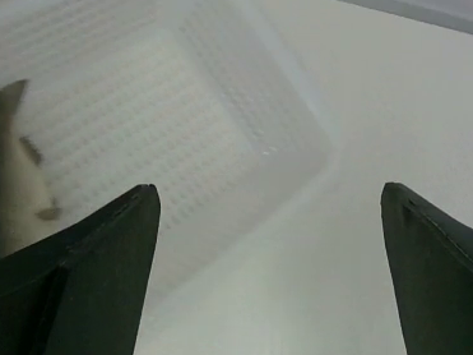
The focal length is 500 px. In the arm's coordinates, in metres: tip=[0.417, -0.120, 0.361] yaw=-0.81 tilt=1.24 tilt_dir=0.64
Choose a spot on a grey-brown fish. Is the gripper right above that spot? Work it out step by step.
Grey-brown fish: pixel (1, 189)
Going straight down, the gripper lands at: (143, 273)
Gap right in the image ≈ -0.123 m
Gap up in the image ≈ 0.061 m
Image right, in the arm's axes = (cos(yaw), sin(yaw)) = (cos(-0.81), sin(-0.81)) = (0.689, -0.724)
Image up, in the arm's axes = (-sin(yaw), cos(yaw)) = (0.724, 0.689)
Move = gap right × image right + gap up × image up = -0.123 × (0.689, -0.724) + 0.061 × (0.724, 0.689) = (-0.041, 0.131) m
New position = tip + move = (0.417, -0.120) + (-0.041, 0.131) = (0.376, 0.011) m
Length of the move = √((-0.041)² + 0.131²) = 0.137 m
Lined up (within 0.02 m)? 0.137 ≥ 0.02, so no
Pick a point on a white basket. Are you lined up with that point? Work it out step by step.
White basket: pixel (235, 119)
Going straight down, the gripper lands at: (143, 273)
Gap right in the image ≈ 0.078 m
Gap up in the image ≈ 0.156 m
Image right, in the arm's axes = (cos(yaw), sin(yaw)) = (cos(-0.81), sin(-0.81)) = (0.689, -0.724)
Image up, in the arm's axes = (-sin(yaw), cos(yaw)) = (0.724, 0.689)
Move = gap right × image right + gap up × image up = 0.078 × (0.689, -0.724) + 0.156 × (0.724, 0.689) = (0.167, 0.051) m
New position = tip + move = (0.417, -0.120) + (0.167, 0.051) = (0.584, -0.069) m
Length of the move = √(0.167² + 0.051²) = 0.175 m
Lined up (within 0.02 m)? 0.175 ≥ 0.02, so no
